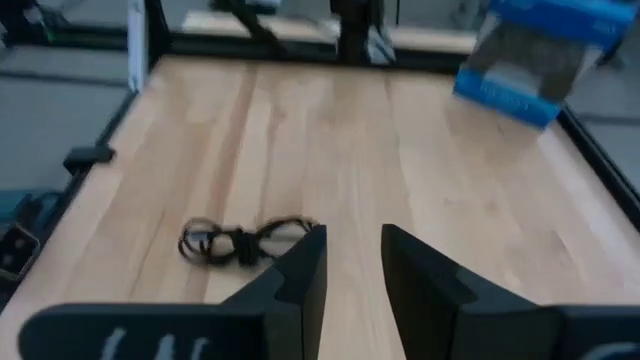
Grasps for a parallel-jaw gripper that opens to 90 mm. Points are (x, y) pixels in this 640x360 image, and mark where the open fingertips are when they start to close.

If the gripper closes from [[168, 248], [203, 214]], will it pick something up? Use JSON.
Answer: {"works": false, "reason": "slips"}

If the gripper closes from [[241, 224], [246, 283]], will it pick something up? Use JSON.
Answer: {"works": true}

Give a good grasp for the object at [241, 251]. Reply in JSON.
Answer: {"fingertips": [[246, 229], [247, 276]]}

